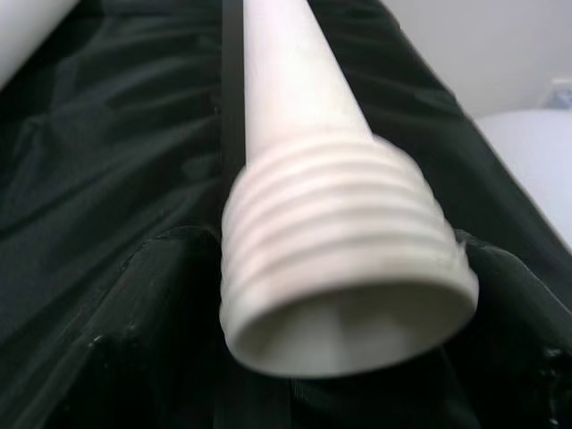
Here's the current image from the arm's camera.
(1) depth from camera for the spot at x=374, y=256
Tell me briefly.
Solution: Roughly 0.054 meters from the viewpoint.
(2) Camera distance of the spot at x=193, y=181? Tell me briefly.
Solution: Approximately 0.129 meters.
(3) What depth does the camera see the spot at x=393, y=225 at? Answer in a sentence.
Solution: I'd estimate 0.058 meters.
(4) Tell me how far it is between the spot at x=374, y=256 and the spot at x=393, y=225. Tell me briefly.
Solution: About 0.007 meters, straight-line.
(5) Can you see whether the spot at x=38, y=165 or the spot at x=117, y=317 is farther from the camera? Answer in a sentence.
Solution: The spot at x=38, y=165 is the more distant one.
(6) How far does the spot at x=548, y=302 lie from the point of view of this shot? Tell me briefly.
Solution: Maybe 0.061 meters.
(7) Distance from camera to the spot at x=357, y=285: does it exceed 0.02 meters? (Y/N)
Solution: Y
